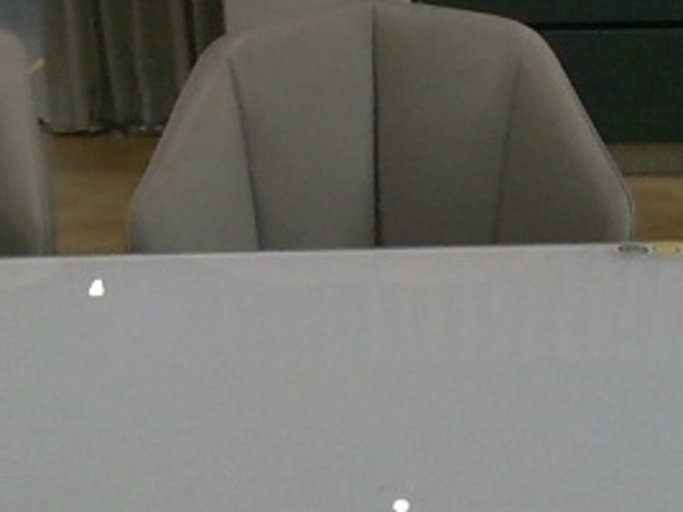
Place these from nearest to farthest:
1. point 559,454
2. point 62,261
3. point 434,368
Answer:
point 559,454, point 434,368, point 62,261

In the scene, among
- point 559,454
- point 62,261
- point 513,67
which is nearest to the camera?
point 559,454

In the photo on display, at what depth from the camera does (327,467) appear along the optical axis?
0.580 m

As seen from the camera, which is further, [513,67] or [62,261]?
[513,67]

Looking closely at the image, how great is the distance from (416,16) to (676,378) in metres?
0.490

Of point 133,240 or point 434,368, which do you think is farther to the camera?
point 133,240

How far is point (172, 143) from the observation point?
3.163ft

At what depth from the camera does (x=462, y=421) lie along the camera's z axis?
62.4 cm

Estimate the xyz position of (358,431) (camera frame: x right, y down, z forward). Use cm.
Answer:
(1.0, 10.8, 61.5)

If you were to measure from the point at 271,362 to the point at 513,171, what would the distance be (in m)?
0.376

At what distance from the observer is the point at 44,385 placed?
66.8 cm

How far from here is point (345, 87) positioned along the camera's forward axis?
100.5 cm

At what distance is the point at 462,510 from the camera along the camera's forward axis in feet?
1.769

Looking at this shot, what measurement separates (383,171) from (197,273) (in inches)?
10.07

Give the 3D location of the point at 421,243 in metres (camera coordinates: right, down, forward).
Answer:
(0.078, -0.011, 1.005)

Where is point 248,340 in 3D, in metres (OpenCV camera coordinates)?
(-0.067, 0.061, 0.729)

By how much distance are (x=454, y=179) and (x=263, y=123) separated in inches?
7.48

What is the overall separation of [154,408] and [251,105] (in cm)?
42.6

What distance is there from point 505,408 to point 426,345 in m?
0.097

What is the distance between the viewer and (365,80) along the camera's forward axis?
101.0 cm

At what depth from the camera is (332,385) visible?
2.184 feet

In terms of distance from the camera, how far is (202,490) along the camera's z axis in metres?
0.559
